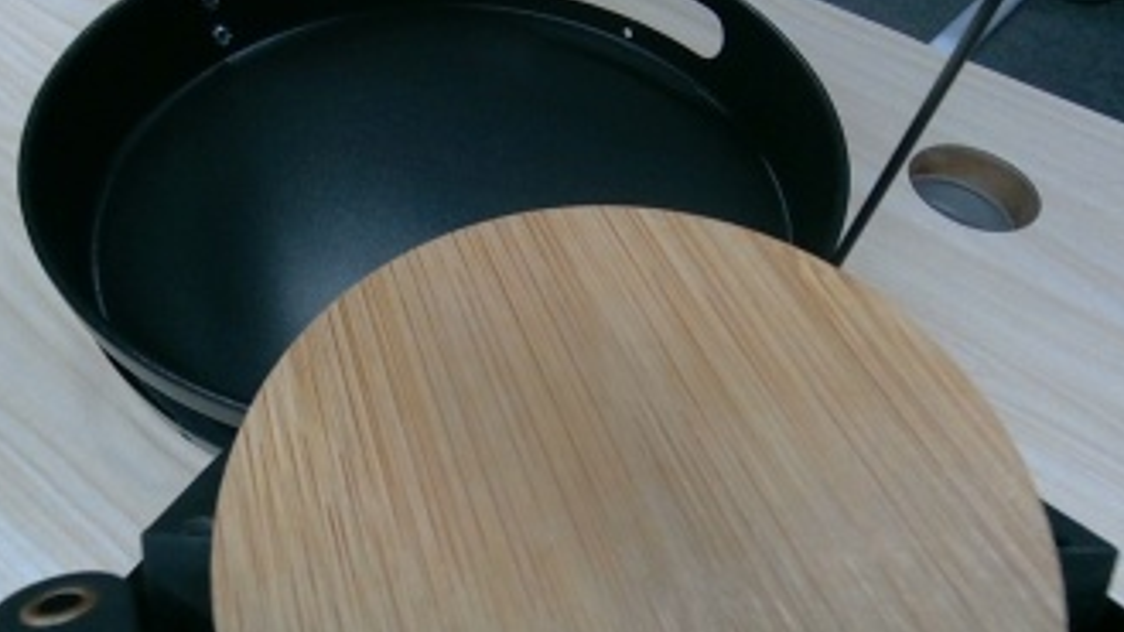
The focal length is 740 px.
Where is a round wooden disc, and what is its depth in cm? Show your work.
Location: (640, 568)
Edge pixels: (219, 510), (1036, 505)
Size in the image = sqrt((1036 - 219)^2 + (510 - 505)^2) = 817 px
Physical size: about 7.7 cm
Distance = focal length * physical size / size in the image = 740 * 7.7 / 817 = 7.0 cm
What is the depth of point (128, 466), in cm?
20.3
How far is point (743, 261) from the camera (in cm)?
8.5
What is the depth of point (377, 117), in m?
0.286
